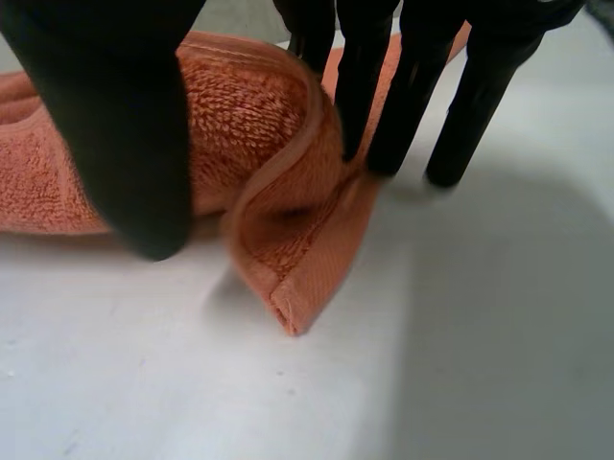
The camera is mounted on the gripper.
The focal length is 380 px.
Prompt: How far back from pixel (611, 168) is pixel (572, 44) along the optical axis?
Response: Around 100 mm

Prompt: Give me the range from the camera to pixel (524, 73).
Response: Around 225 mm

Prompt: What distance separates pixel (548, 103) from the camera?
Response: Around 191 mm

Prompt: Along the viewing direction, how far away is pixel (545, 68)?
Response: Around 226 mm

